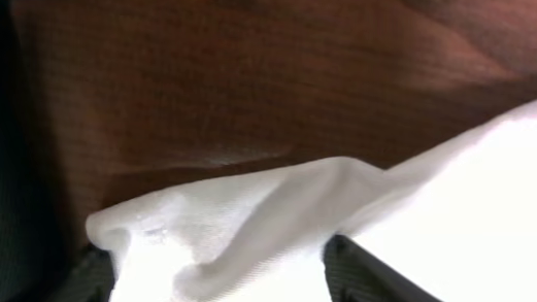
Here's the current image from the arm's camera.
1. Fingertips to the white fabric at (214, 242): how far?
About 0.7 cm.
